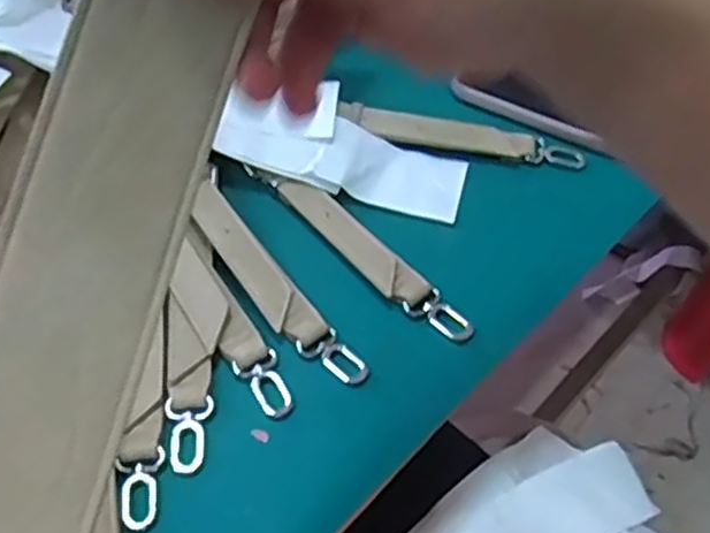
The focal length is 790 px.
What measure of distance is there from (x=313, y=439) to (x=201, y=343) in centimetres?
8.5

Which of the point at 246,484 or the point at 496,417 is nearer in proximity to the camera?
the point at 246,484

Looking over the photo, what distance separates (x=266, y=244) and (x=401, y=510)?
220mm

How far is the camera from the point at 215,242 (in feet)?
1.603

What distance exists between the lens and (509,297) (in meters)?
0.497

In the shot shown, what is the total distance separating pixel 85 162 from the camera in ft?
0.618

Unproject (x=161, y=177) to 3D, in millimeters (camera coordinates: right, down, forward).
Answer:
(-48, -22, 197)

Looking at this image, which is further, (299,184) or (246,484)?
(299,184)

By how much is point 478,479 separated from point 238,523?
0.645 feet

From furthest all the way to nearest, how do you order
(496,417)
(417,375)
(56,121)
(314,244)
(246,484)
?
(496,417) > (314,244) > (417,375) > (246,484) > (56,121)

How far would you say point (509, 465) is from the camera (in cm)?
56.1

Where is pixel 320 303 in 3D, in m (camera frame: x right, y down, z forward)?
(-0.021, 0.022, 0.483)

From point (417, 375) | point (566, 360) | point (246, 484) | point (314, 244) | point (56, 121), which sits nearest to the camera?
point (56, 121)

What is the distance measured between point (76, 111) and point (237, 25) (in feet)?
0.145

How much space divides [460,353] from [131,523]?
20.2cm

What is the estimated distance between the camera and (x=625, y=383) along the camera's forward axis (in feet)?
4.348

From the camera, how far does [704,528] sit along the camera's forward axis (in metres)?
1.174

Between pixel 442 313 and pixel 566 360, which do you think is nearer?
pixel 442 313

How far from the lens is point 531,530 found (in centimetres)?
51.8

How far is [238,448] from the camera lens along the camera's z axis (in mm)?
430

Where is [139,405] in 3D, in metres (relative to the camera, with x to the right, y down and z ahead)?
(-0.118, 0.076, 0.437)

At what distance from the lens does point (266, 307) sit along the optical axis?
0.474m

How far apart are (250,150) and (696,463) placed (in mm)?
995
